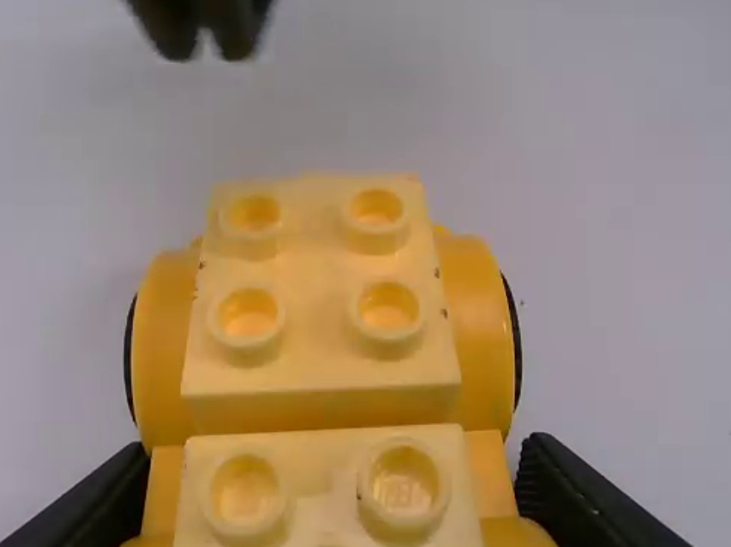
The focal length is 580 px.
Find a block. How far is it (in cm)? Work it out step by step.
Position in the image: (345, 519)
Endpoints: (176, 518), (476, 518)
Apparent size = 476 − 176 = 300 px
True size ≈ 3.3 cm
Distance from the camera = focal length × true size / apparent size = 580 × 3.3 / 300 = 6.4 cm
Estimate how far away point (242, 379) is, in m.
0.070
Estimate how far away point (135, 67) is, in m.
0.176
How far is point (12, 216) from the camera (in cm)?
14.1
